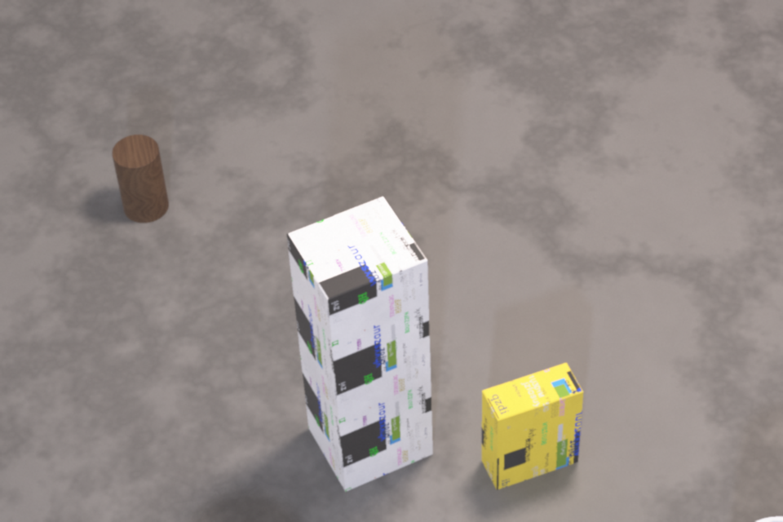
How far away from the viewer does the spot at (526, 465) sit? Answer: About 4.5 ft from the camera.
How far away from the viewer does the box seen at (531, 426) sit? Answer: About 4.3 ft from the camera.
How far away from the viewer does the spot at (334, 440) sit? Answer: About 4.4 ft from the camera.
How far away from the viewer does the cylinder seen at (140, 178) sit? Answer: About 5.0 ft from the camera.
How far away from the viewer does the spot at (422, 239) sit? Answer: About 5.0 ft from the camera.
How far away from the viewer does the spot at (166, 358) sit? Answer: About 4.8 ft from the camera.
